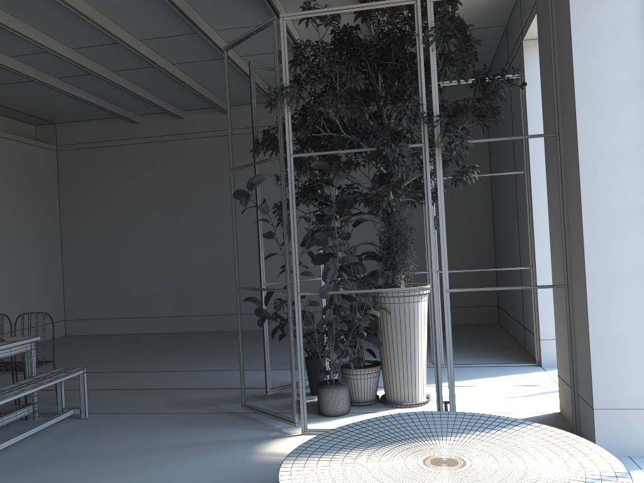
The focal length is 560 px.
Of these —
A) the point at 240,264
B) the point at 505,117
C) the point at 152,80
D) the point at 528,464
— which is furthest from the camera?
the point at 240,264

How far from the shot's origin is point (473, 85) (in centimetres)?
489

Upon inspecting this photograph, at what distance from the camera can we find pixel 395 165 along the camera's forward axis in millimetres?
4485

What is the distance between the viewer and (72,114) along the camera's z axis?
10761 mm

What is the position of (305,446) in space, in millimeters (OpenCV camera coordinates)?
(-92, 1172, 3183)

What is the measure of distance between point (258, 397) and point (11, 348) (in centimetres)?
235

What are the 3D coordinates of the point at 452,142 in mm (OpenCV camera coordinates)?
(993, -754, 4243)

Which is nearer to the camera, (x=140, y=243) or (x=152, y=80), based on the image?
(x=152, y=80)

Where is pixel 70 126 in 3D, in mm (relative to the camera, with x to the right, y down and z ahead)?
(-5116, -2344, 11327)

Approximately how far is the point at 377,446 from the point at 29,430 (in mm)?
3208

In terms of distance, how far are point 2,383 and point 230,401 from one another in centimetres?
345

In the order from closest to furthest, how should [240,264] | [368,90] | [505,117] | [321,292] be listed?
[321,292]
[368,90]
[505,117]
[240,264]

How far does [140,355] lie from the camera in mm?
8600

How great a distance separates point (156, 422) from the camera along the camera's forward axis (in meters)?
5.04

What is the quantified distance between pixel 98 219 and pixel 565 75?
9576mm

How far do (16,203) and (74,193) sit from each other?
1.30 meters

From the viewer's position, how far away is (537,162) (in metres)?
6.40

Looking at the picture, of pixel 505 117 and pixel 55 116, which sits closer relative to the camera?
pixel 505 117

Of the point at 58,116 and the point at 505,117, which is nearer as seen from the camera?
the point at 505,117

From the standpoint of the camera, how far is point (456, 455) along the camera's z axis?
2928mm

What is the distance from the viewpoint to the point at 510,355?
7.14 metres

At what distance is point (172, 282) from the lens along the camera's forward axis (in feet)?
35.9

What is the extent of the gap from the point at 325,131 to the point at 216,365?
12.4ft
